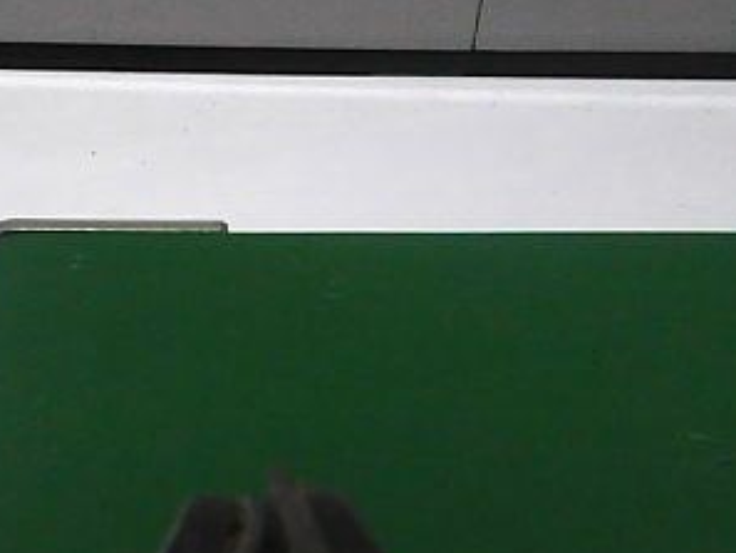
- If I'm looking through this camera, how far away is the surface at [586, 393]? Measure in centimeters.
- around 35.3 cm
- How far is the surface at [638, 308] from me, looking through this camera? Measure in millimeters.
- around 378 mm
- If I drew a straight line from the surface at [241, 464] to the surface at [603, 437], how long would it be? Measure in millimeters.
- around 100 mm
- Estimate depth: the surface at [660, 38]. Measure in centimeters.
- around 58.3 cm
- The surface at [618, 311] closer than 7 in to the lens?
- nope
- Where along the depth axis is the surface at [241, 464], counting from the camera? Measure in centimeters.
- around 32.6 cm
